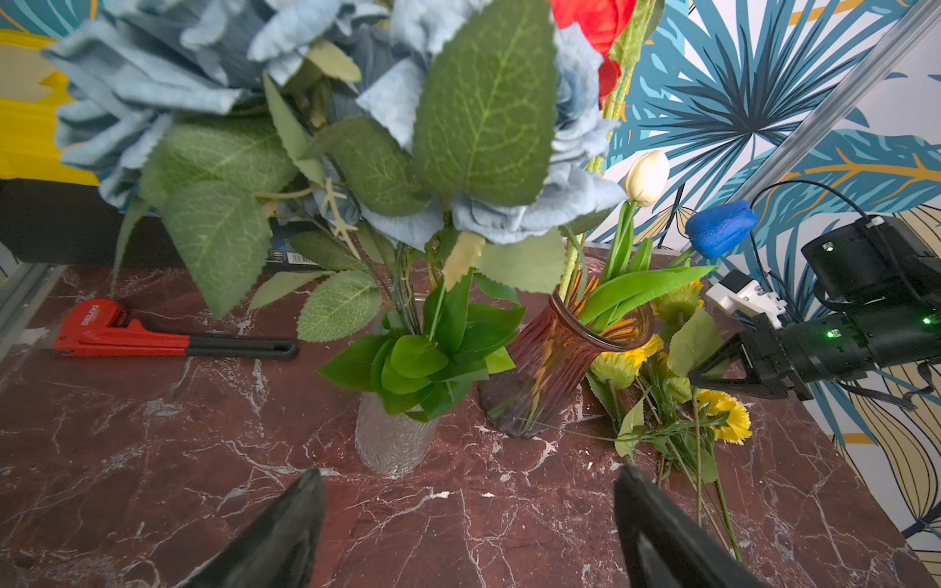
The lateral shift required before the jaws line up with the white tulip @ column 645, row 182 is 153 mm to the right.
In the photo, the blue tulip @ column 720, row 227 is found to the right of the gripper.
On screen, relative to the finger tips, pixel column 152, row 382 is higher.
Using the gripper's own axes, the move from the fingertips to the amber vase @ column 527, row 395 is 62 mm to the right, 163 mm down and 206 mm forward.
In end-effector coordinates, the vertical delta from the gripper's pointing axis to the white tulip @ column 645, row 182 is 39 mm up.
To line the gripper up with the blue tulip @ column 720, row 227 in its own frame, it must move 19 mm up.
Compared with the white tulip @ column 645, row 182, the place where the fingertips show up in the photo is lower.
